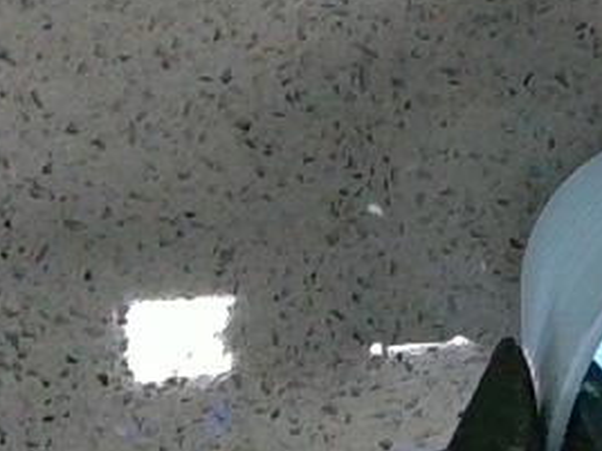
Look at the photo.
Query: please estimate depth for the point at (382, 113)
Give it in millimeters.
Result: 170 mm.
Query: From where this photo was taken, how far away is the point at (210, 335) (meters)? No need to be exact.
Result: Close to 0.17 m.
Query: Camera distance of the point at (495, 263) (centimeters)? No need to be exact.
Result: I'd estimate 17 cm.
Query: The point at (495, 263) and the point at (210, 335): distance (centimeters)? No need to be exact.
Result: Best guess: 6 cm.
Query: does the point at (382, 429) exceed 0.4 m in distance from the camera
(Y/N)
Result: N
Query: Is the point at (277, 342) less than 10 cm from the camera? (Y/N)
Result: N
